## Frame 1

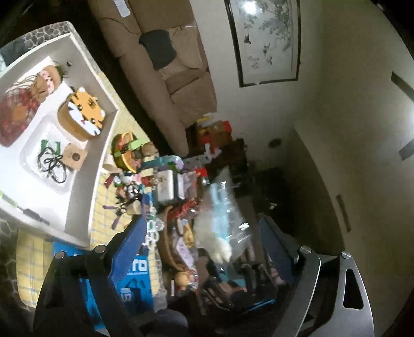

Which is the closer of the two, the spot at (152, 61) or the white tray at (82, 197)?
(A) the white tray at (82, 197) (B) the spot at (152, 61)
(A) the white tray at (82, 197)
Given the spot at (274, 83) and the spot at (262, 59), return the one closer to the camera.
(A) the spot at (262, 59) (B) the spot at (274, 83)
(A) the spot at (262, 59)
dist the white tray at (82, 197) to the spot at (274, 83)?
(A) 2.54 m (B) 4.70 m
(A) 2.54 m
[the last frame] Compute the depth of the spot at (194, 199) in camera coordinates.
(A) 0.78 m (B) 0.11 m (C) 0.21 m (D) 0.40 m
(A) 0.78 m
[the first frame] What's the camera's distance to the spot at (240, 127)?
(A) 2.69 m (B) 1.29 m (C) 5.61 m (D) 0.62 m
(A) 2.69 m
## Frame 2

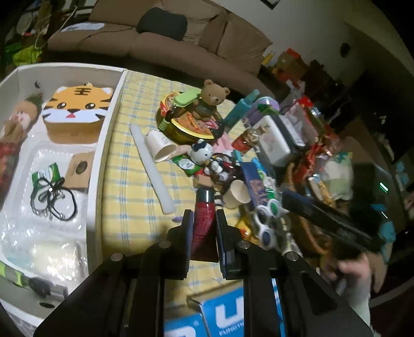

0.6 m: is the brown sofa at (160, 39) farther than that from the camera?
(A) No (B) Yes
(B) Yes
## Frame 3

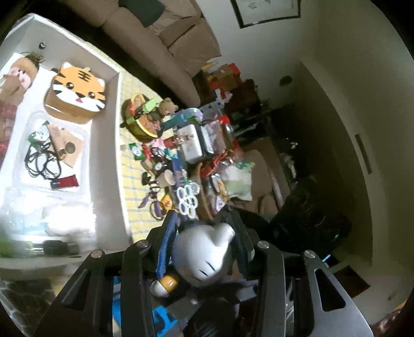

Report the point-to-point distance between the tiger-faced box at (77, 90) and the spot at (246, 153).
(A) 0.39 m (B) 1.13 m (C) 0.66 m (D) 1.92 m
(D) 1.92 m
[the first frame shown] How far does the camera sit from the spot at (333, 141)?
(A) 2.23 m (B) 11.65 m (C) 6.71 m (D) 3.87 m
(A) 2.23 m
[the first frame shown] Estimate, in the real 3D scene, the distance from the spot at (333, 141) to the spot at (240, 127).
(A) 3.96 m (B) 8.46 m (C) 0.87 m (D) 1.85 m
(D) 1.85 m
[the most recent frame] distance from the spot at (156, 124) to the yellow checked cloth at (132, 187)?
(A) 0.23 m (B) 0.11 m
(A) 0.23 m
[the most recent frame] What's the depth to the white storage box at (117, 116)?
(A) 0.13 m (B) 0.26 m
(B) 0.26 m
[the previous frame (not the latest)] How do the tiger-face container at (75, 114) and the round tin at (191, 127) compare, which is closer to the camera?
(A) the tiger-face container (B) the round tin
(A) the tiger-face container
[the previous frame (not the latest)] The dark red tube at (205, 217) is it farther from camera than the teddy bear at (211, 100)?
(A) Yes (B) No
(B) No
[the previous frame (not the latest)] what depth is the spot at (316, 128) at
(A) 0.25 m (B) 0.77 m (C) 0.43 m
(C) 0.43 m
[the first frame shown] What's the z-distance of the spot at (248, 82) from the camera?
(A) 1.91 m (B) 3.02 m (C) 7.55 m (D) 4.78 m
(A) 1.91 m
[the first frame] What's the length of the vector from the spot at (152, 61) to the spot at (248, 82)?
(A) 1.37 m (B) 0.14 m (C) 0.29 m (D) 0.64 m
(A) 1.37 m
